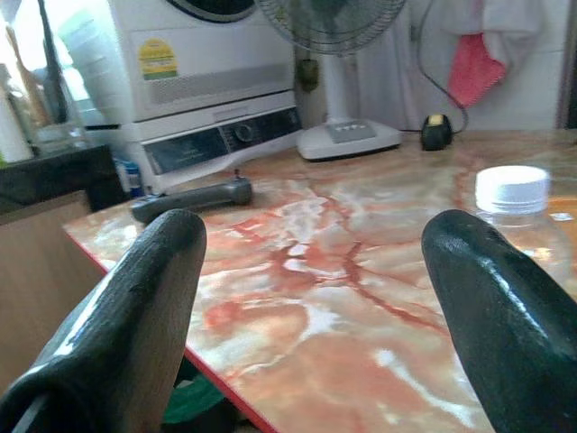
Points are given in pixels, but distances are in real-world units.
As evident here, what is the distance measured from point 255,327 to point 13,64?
0.90 m

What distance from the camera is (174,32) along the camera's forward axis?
0.88 m

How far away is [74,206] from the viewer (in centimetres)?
91.0

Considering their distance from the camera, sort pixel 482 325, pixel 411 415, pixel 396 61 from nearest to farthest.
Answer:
pixel 482 325 < pixel 411 415 < pixel 396 61

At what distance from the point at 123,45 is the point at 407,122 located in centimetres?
75.1

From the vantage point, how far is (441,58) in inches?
37.63

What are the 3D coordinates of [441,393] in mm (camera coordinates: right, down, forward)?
(91, 111, 223)

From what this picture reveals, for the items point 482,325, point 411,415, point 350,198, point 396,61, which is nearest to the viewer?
point 482,325

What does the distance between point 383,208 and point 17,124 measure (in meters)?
0.88

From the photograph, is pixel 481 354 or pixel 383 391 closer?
pixel 481 354

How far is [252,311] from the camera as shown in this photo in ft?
1.10

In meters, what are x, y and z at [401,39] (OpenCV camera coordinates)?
(0.288, -0.465, 0.972)

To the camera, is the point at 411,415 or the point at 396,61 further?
the point at 396,61

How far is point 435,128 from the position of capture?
2.542 feet

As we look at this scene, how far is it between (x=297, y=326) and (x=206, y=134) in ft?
2.64

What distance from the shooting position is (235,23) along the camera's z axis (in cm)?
98.7

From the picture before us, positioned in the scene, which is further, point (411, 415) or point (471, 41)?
point (471, 41)

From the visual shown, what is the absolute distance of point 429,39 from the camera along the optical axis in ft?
3.14

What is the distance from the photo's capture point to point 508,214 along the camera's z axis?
171 mm

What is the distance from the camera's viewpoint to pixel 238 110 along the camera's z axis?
1.08m

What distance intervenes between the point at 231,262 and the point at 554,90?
874mm

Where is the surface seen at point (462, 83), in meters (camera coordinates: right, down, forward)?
(0.428, -0.331, 0.925)

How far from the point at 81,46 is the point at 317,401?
41.26 inches
